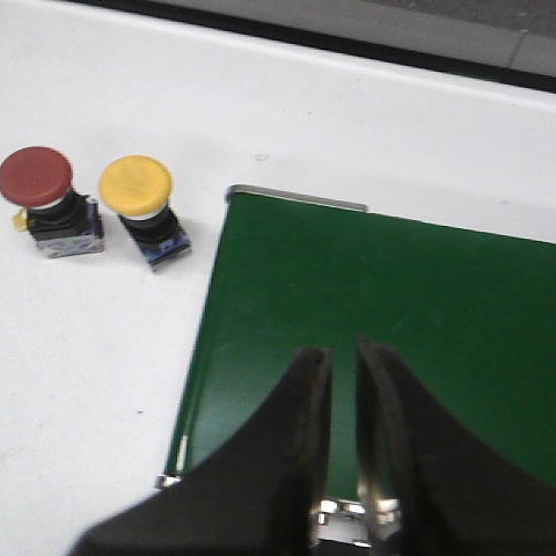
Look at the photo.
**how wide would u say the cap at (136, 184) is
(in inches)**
~1.5 inches

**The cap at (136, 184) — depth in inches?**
~12.3 inches

